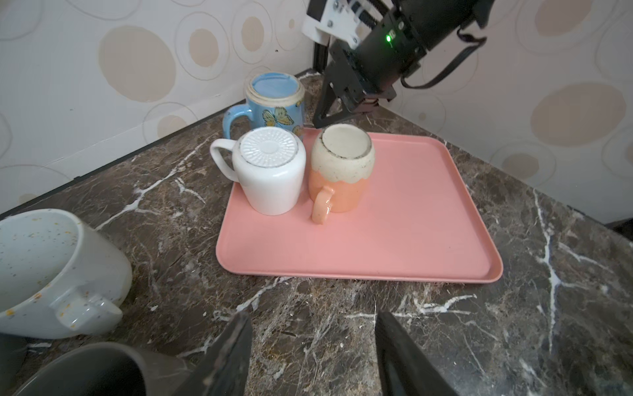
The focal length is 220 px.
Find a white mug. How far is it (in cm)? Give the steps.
Pixel: (270, 171)
Opposite edges: (240, 185), (297, 136)
Apparent span = √((297 - 240)² + (185 - 136)²) = 75 px
Physical span ≈ 9.3 cm
Distance = focal length · physical span / apparent span = 220 · 9.3 / 75 = 27.3 cm
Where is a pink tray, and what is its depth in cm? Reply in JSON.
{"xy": [394, 239], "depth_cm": 31.7}
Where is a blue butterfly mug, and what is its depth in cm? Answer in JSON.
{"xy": [274, 99], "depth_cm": 29.1}
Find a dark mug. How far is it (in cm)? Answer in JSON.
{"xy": [85, 370], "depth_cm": 14.2}
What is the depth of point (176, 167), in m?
0.365
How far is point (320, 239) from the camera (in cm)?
30.8
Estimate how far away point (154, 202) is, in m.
0.325
